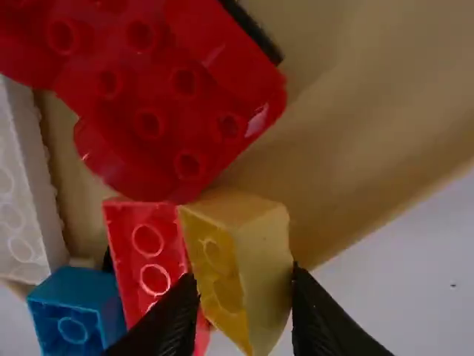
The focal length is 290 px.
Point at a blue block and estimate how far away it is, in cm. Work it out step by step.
Position in the image: (74, 305)
Edges: (34, 323), (120, 301)
Span in pixels = sqrt((120 - 34)^2 + (323 - 301)^2) = 89 px
True span ≈ 3.4 cm
Depth = focal length * true span / span in pixels = 290 * 3.4 / 89 = 11.1 cm
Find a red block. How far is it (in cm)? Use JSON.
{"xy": [147, 259], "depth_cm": 10.0}
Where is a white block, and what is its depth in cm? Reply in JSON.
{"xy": [22, 215], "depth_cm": 11.4}
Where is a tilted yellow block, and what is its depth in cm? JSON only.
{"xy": [266, 267], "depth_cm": 8.3}
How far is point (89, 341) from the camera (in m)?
0.110
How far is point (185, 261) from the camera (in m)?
0.095
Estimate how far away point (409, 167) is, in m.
0.096
